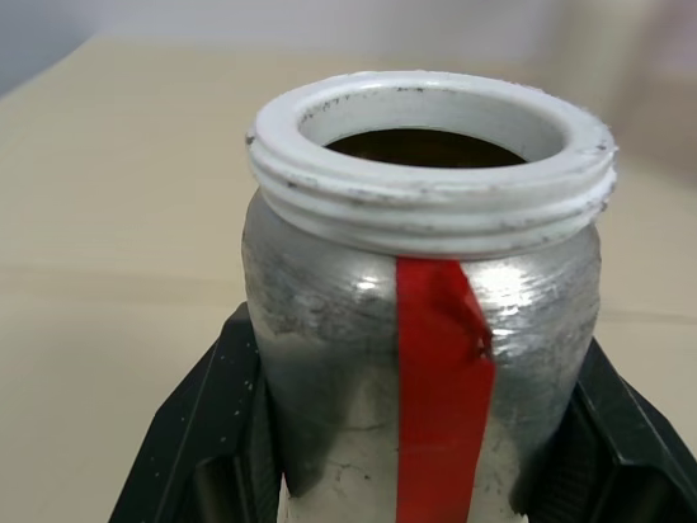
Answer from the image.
If I'm looking through this camera, how far away is point x=522, y=136?
A. 10.0 centimetres B. 6.5 centimetres

B

How far are point x=321, y=403 and point x=579, y=502 from each other?
A. 6.0 centimetres B. 3.5 centimetres

B

Need depth of point x=592, y=367 from the camera.
A. 6.8 centimetres B. 4.6 centimetres C. 14.8 centimetres D. 10.0 centimetres

A

If you stretched a string from point x=367, y=517 straight to point x=522, y=136, how long would it be?
A. 5.5 centimetres B. 1.3 centimetres C. 3.4 centimetres D. 2.1 centimetres

A

Estimate depth: point x=456, y=434.
A. 5.7 centimetres B. 3.5 centimetres

A

In the actual world, point x=456, y=434 is how far from point x=269, y=249?
A. 6.3 centimetres B. 3.0 centimetres

B

From the camera, how far is point x=269, y=249?
A. 5.8 centimetres B. 9.4 centimetres

A

